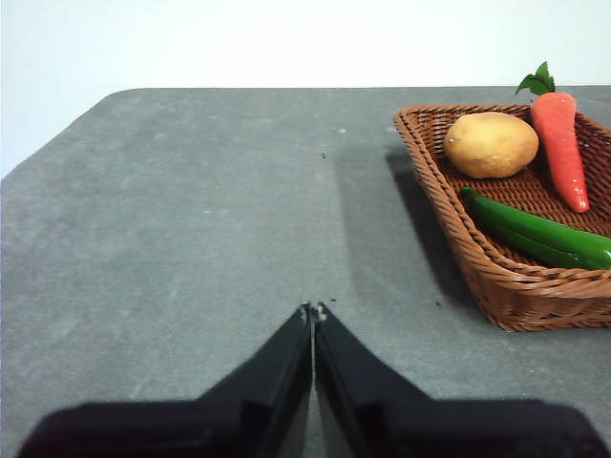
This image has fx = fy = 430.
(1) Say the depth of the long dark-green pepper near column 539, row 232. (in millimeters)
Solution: The depth of the long dark-green pepper near column 539, row 232 is 310 mm.
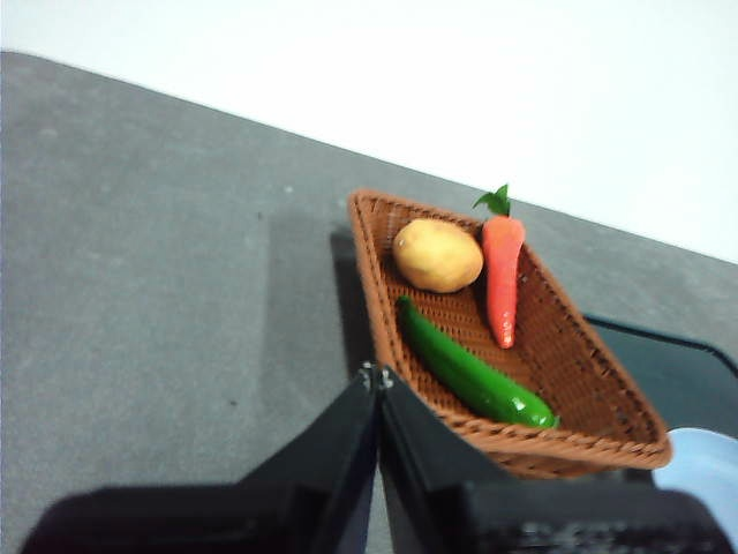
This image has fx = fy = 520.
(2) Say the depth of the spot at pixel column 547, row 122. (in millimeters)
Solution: The depth of the spot at pixel column 547, row 122 is 784 mm.
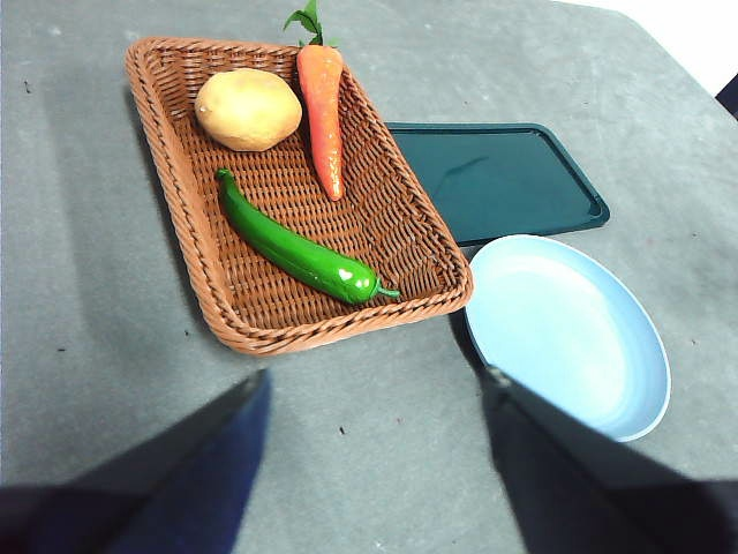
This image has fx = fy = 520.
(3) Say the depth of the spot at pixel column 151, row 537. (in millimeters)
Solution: The depth of the spot at pixel column 151, row 537 is 75 mm.
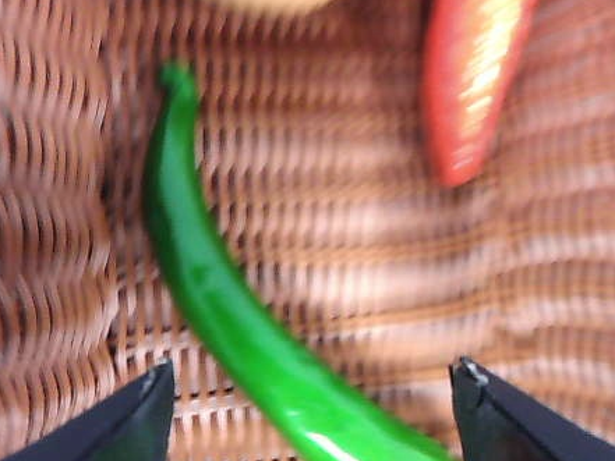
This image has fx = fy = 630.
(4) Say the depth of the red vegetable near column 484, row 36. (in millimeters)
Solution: The depth of the red vegetable near column 484, row 36 is 198 mm.
